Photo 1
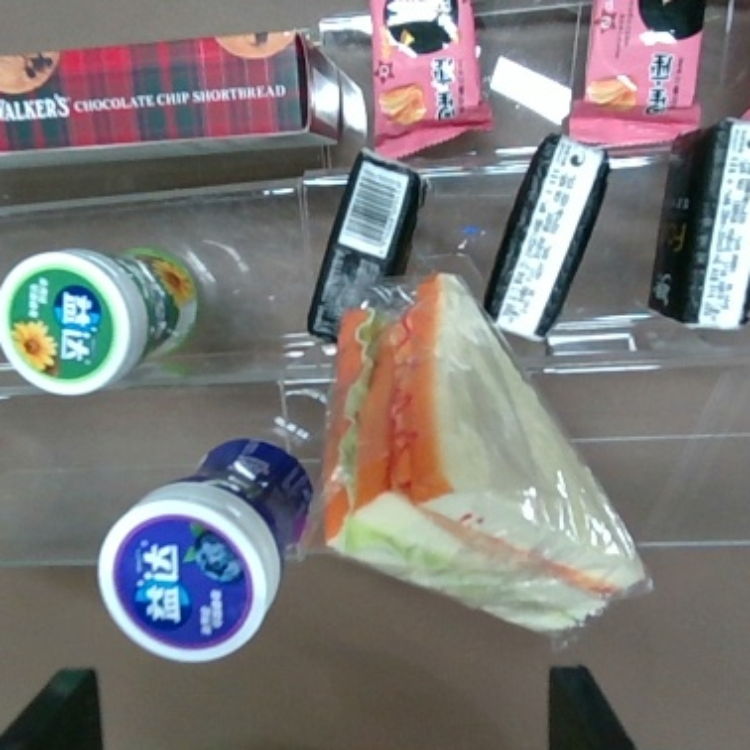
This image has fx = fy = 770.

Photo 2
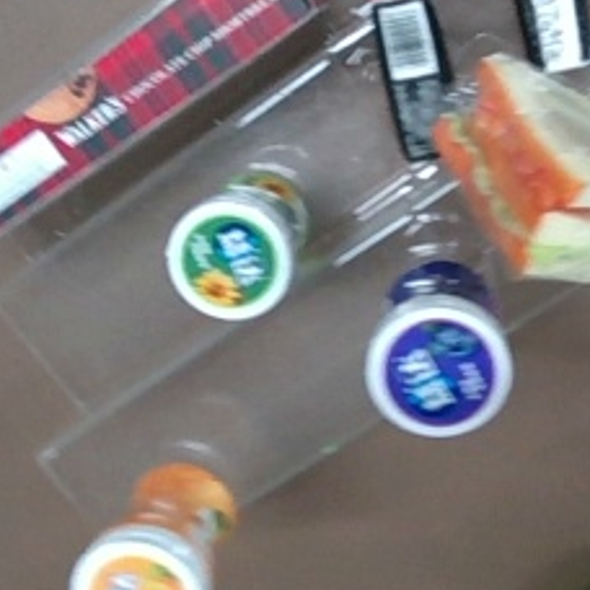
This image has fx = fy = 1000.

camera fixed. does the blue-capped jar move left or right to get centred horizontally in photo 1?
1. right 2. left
1
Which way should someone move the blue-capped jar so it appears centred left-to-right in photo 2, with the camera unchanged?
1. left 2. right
1
